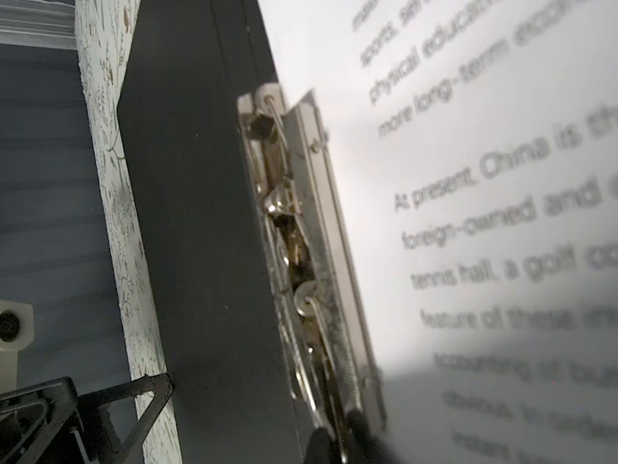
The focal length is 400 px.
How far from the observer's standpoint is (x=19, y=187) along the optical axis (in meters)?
0.614

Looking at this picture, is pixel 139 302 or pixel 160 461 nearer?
pixel 139 302

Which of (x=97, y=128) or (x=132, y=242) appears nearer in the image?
(x=132, y=242)

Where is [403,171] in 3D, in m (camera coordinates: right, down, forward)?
(0.017, -0.010, 0.068)

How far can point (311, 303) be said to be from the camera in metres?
0.102

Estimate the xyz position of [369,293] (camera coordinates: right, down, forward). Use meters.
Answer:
(0.013, 0.012, 0.084)

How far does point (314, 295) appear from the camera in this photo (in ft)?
0.328

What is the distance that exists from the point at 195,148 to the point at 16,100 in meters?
0.608

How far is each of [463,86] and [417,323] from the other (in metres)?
0.040

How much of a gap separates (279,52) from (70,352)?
0.665 meters

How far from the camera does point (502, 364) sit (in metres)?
0.059

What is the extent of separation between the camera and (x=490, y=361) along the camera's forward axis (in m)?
0.061

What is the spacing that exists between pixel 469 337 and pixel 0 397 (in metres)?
0.255

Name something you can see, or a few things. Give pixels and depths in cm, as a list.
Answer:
- metal clip (296,247): 10.3 cm

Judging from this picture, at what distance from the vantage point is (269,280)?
0.126 metres

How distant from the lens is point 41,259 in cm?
62.0

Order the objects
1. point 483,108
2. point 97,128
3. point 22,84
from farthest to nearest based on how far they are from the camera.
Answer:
point 22,84 → point 97,128 → point 483,108

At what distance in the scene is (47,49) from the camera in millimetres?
648
